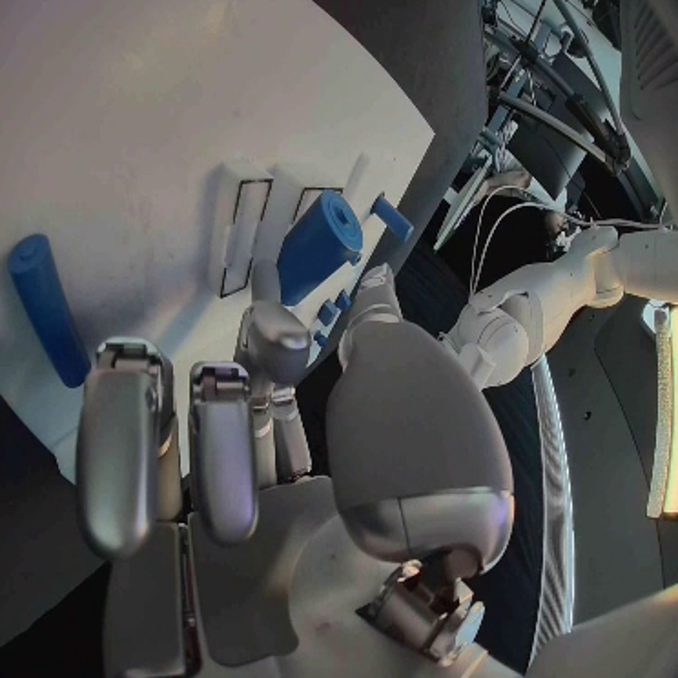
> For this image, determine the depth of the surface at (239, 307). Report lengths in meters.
Somewhere near 0.160 meters.
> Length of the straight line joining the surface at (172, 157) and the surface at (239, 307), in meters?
approx 0.102 meters
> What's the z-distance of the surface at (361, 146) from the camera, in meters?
Maybe 0.157 meters.
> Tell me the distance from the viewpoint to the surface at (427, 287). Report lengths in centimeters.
I'd say 200.4 centimeters.
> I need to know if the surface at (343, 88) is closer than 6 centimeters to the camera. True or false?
false
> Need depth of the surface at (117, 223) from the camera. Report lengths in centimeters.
About 6.0 centimeters from the camera.
